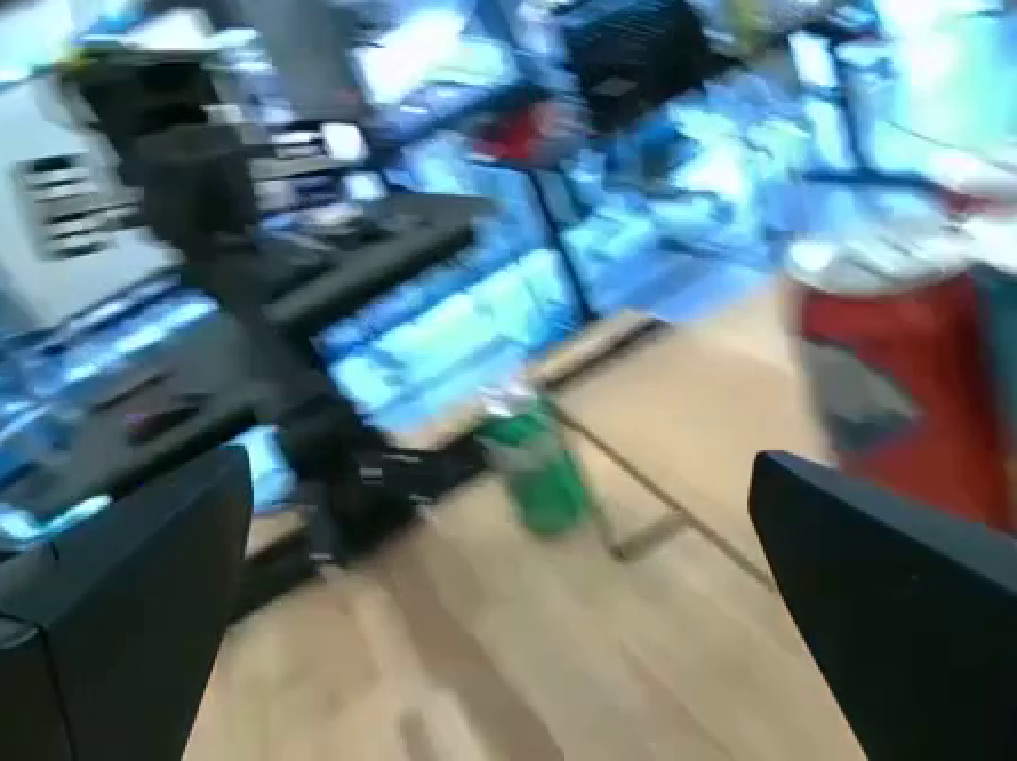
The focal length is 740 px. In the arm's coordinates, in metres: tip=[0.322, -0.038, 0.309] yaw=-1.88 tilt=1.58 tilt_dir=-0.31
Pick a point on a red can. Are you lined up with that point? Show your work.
Red can: at (890, 334)
Where the gripper would land if it went straight down: below the image
Error right in the image ≈ 0.101 m
Error up in the image ≈ 0.112 m
Image right, in the arm's axes = (cos(yaw), sin(yaw)) = (cos(-1.88), sin(-1.88)) = (-0.304, -0.953)
Image up, in the arm's axes = (-sin(yaw), cos(yaw)) = (0.953, -0.304)
Move = error right · image right + error up · image up = 0.101 · (-0.304, -0.953) + 0.112 · (0.953, -0.304) = (0.076, -0.130) m
Target = tip + move = (0.322, -0.038) + (0.076, -0.130) = (0.398, -0.168) m
Length of the move = √(0.076² + (-0.130)²) = 0.151 m
Lined up (within 0.02 m)? 0.151 ≥ 0.02, so no
